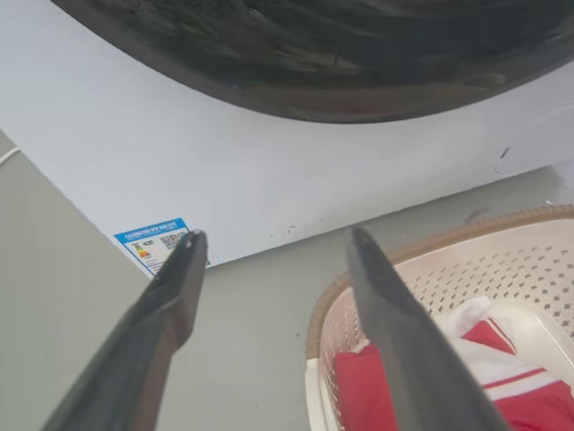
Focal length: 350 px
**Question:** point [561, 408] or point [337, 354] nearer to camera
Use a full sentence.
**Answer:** Comparing how far point [561, 408] and point [337, 354] are from the camera, the nearer is point [561, 408].

